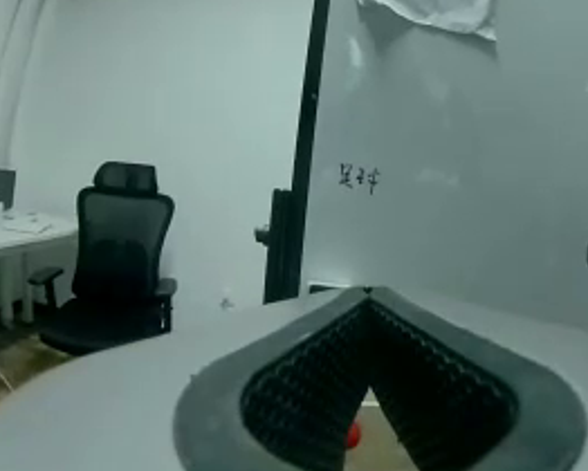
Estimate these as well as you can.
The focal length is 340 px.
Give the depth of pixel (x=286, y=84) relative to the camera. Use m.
About 1.99m from the camera.
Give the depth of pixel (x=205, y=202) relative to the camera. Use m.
About 2.11m from the camera.
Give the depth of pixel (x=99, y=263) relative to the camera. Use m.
About 1.78m from the camera.
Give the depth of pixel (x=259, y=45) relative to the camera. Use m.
About 1.96m from the camera.
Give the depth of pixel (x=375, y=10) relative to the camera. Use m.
About 0.35m from the camera.
